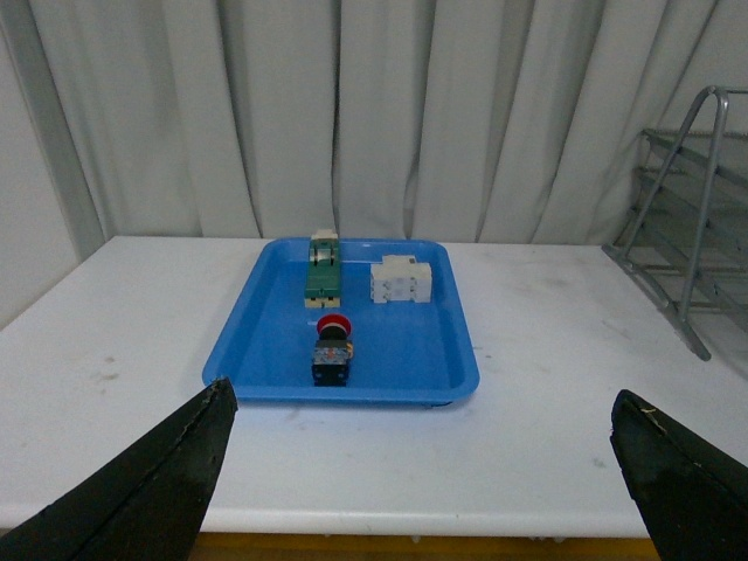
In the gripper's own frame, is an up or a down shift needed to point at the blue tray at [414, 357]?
down
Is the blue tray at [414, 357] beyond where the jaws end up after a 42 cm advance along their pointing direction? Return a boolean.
false
